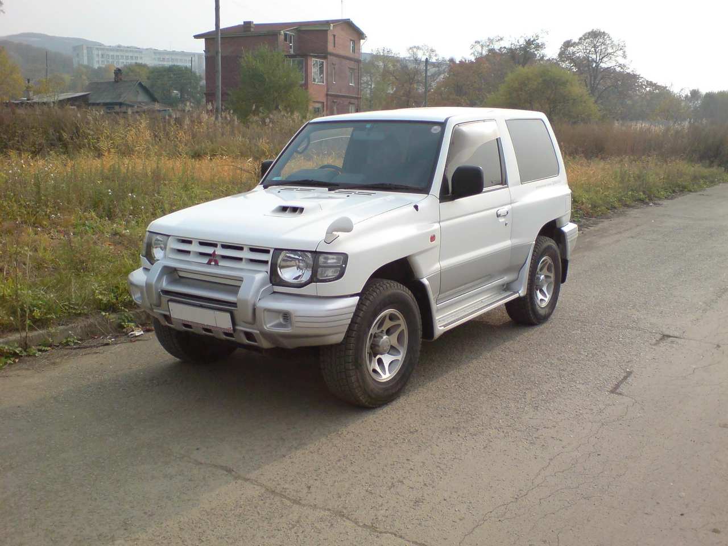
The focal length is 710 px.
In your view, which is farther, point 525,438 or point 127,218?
point 127,218

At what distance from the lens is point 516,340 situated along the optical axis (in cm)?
617

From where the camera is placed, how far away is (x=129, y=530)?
325cm

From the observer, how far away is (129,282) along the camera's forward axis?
4.81 meters

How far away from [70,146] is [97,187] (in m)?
4.85

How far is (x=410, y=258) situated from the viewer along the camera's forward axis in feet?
15.7

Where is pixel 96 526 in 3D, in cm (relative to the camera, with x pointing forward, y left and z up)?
(328, 124, -117)

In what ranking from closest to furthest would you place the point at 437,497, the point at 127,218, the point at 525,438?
the point at 437,497 → the point at 525,438 → the point at 127,218

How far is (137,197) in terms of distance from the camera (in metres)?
9.66

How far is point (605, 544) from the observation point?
315 centimetres

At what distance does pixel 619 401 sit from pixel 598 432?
1.90ft

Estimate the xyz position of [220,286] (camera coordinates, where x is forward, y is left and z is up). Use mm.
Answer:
(4402, 890, -83)

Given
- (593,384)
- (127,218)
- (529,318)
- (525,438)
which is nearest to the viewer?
(525,438)

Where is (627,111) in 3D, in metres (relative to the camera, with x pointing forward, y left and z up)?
(72.81, -27.03, 16.54)

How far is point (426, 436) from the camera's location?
4.27 metres

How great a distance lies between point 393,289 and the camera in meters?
4.56

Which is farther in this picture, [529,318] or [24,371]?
[529,318]

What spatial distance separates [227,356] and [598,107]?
199 feet

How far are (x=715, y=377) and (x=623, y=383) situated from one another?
28.4 inches

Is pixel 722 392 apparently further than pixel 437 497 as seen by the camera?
Yes

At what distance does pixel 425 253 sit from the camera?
4902mm

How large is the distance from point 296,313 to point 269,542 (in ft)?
4.32

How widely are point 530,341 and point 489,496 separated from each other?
9.03ft
